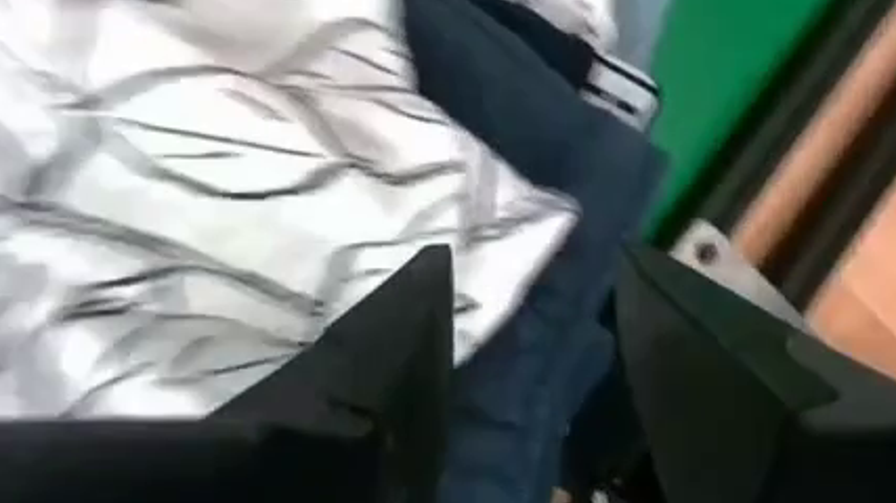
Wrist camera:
the white leaf-print garment at pixel (129, 204) depth along approach from fingertips = 0.9in
jaw alignment to the white leaf-print garment at pixel (129, 204) = left by 3.1in, then up by 0.1in
